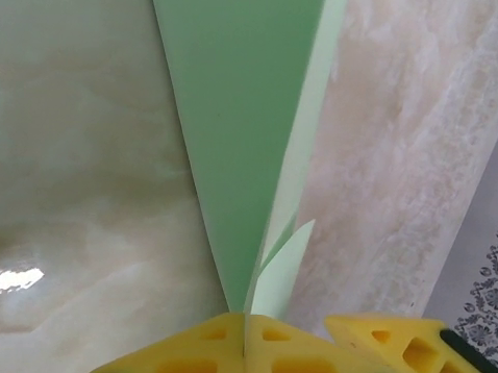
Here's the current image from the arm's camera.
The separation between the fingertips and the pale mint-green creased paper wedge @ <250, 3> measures 3.4 inches.
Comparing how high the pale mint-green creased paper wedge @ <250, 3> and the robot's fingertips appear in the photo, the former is higher.
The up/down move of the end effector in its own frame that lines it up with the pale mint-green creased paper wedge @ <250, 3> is 2.7 inches up.
